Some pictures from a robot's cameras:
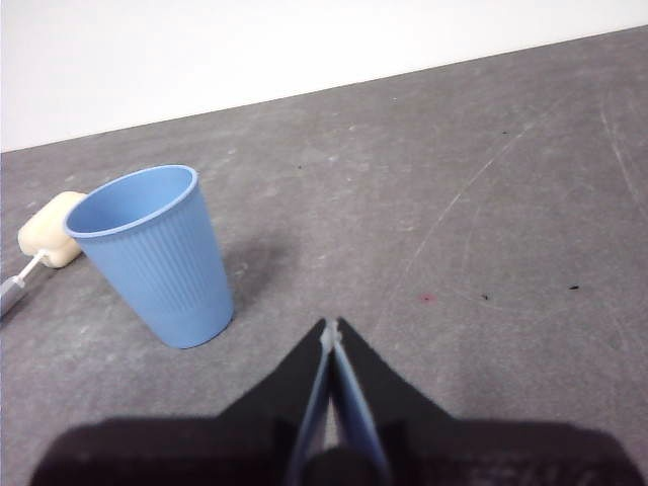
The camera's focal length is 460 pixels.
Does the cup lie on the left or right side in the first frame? left
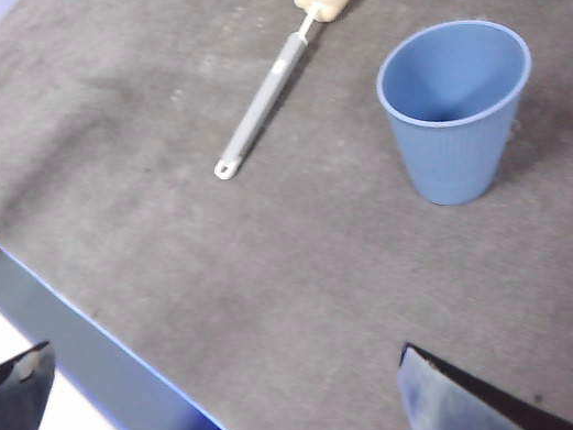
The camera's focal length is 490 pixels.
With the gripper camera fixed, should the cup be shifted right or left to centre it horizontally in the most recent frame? left
